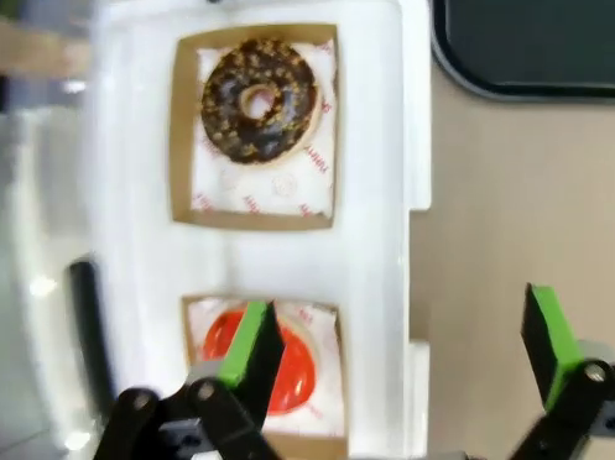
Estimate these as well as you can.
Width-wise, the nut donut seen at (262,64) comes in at 3.5 in.
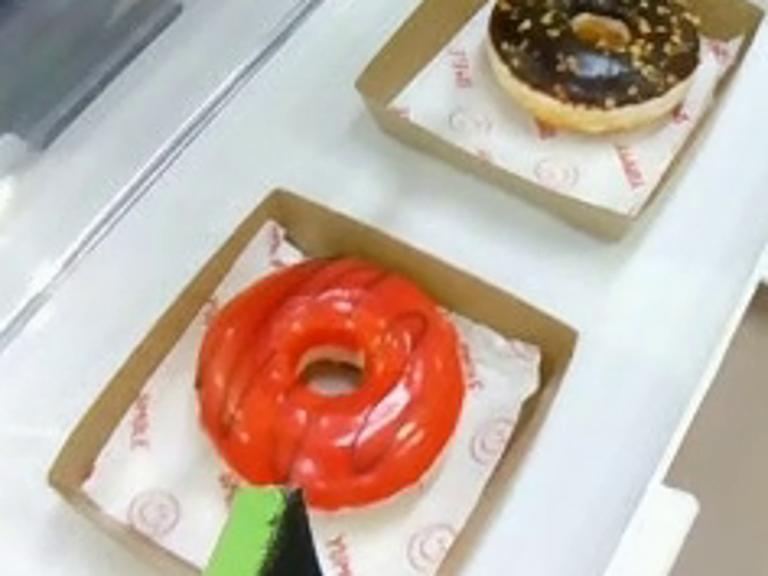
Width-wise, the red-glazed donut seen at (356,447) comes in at 3.5 in.
